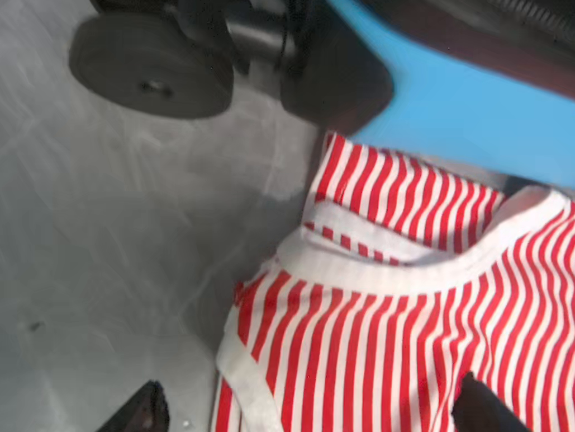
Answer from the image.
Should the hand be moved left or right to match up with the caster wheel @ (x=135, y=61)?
Left.

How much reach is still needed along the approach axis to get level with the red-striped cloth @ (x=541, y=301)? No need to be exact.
10 cm.

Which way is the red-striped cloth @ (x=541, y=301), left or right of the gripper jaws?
Right.

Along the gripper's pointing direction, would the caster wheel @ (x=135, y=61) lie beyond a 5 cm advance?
Yes.

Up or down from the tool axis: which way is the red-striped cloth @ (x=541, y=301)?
Down.

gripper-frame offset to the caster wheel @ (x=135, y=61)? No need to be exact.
Left: 6 cm, up: 7 cm, forward: 7 cm.

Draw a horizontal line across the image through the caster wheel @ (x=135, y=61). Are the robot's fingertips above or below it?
Below.

